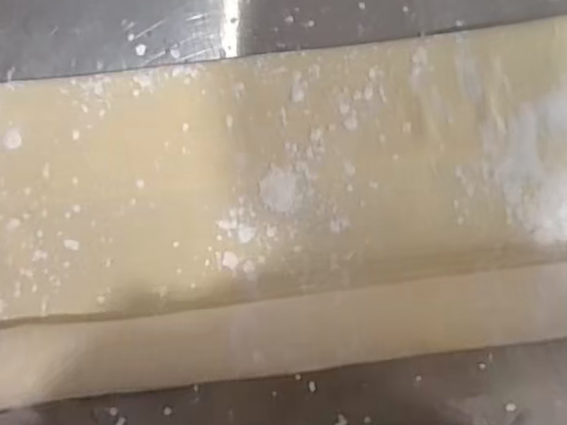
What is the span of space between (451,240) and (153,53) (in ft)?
0.890

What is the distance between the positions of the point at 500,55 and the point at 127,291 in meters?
0.338

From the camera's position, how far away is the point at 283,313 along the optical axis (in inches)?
18.30

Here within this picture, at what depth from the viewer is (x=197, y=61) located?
18.49 inches

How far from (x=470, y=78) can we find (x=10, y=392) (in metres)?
0.405

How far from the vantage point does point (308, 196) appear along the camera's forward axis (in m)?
0.494

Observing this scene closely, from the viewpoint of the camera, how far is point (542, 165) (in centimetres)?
49.1

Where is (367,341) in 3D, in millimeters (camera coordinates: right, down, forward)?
(59, 87, 468)

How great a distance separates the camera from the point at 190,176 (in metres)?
0.489

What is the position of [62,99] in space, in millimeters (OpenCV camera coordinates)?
(-168, -87, 473)

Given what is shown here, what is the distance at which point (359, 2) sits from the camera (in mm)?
474

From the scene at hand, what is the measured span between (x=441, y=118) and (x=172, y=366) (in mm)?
267

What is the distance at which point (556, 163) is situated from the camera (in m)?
0.490

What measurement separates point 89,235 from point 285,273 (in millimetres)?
153

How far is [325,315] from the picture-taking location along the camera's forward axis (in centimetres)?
46.7

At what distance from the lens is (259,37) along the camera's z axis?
1.557 feet

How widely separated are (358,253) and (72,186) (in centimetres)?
22.6

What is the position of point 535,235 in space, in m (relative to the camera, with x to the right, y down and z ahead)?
(0.192, 0.015, 0.500)
